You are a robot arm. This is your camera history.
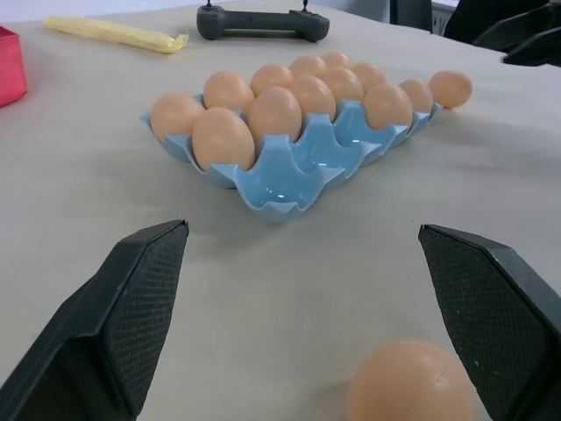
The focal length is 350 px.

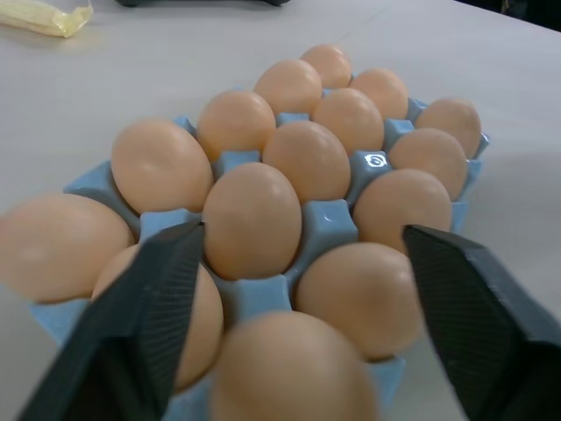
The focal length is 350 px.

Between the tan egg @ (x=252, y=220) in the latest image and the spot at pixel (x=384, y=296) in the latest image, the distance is 0.05 m.
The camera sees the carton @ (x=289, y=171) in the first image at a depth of 0.21 m.
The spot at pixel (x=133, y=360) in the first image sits 0.07 m from the camera.
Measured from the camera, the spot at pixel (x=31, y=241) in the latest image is 0.11 m away.
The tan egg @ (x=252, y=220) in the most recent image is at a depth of 0.12 m.
